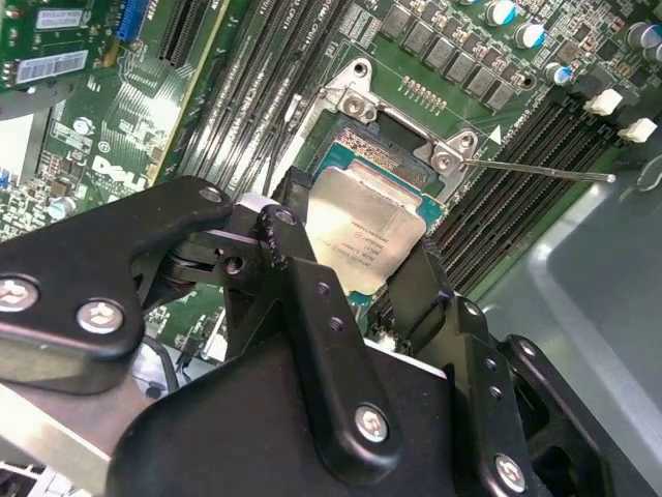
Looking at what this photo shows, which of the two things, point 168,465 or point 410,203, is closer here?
point 168,465

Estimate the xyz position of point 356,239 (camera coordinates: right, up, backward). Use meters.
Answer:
(0.010, 0.002, -0.150)

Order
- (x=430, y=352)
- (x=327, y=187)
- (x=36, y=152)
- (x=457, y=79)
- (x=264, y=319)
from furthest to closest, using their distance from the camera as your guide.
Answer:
(x=36, y=152) → (x=457, y=79) → (x=327, y=187) → (x=430, y=352) → (x=264, y=319)

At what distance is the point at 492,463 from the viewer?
0.07 meters

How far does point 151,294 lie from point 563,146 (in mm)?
177

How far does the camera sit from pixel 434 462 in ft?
0.23

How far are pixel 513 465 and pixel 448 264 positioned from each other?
0.487 ft

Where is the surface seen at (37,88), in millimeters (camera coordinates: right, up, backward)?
(-95, 51, -131)

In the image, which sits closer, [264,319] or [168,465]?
[168,465]

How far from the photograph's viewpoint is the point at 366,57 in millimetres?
167

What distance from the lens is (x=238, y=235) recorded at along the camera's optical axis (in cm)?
10.7

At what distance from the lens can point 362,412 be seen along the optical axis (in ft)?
0.21

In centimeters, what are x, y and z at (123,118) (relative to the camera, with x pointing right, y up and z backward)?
(-9.2, 5.7, -18.2)

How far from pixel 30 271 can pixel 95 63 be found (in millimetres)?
122

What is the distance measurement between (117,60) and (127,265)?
137 millimetres

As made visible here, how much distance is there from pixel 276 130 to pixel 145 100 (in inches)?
2.32

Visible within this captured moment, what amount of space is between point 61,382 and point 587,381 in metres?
0.17

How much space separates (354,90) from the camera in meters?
0.17

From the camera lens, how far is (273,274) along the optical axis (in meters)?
0.10

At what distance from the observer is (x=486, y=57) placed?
0.544 feet

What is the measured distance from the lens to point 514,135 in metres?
0.18

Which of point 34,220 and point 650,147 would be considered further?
point 34,220

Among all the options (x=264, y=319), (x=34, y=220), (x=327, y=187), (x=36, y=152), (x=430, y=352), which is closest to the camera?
(x=264, y=319)
